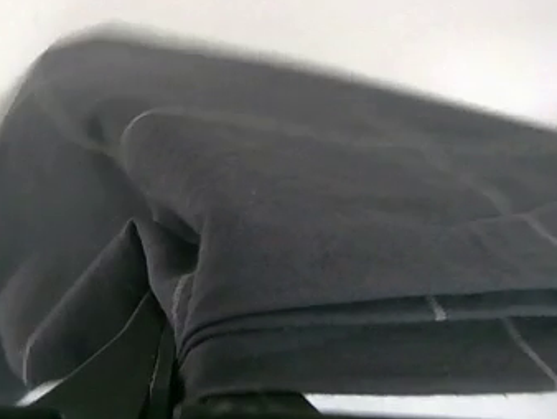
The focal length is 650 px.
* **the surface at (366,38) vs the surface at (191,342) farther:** the surface at (366,38)
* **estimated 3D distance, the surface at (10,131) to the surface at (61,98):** 3.3 cm
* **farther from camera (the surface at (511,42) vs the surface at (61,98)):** the surface at (511,42)
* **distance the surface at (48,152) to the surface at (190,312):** 21.4 cm
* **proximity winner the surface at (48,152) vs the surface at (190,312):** the surface at (190,312)
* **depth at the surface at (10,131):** 32.2 cm
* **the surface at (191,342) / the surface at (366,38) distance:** 36.0 cm
